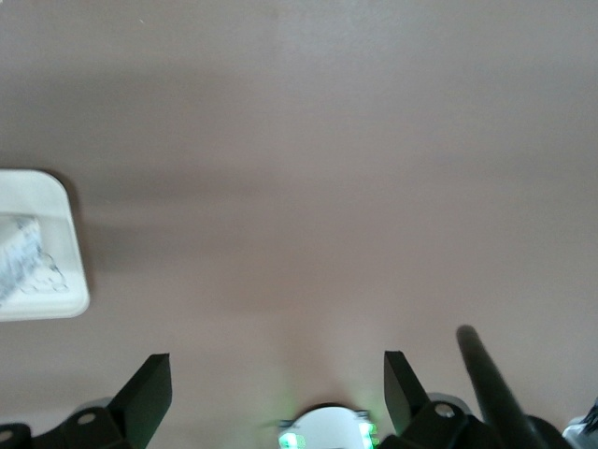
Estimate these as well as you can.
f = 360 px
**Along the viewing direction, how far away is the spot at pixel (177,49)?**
0.412 m.

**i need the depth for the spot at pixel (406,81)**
0.468 m.

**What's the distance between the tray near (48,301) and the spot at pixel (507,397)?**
0.586 m.

